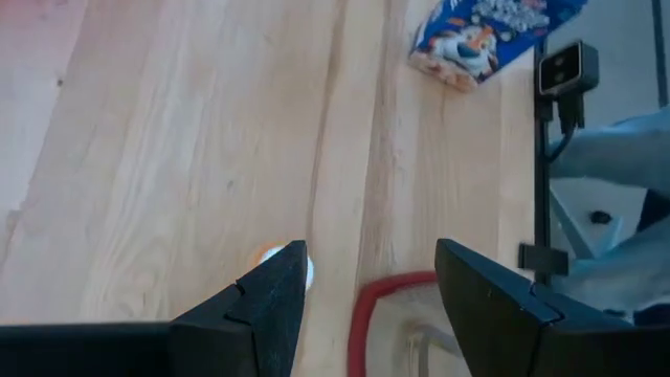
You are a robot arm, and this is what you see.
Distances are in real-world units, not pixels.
| the spot at [538, 236] to the spot at [494, 357] dist | 12 inches. |
| the spot at [84, 263] or the spot at [392, 217] farther away | The spot at [392, 217]. |
| depth of the spot at [538, 236] | 13 inches. |
| d(the spot at [84, 263], the spot at [491, 322]) | 10 inches. |
| the spot at [403, 318] distance from lens | 10 inches. |
